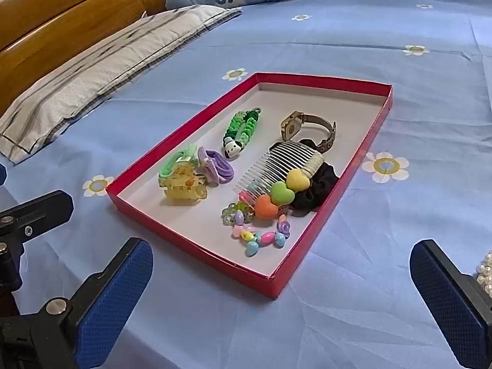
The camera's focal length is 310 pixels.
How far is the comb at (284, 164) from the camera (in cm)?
30.7
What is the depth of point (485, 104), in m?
0.329
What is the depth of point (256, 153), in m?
0.343
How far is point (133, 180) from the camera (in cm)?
31.7
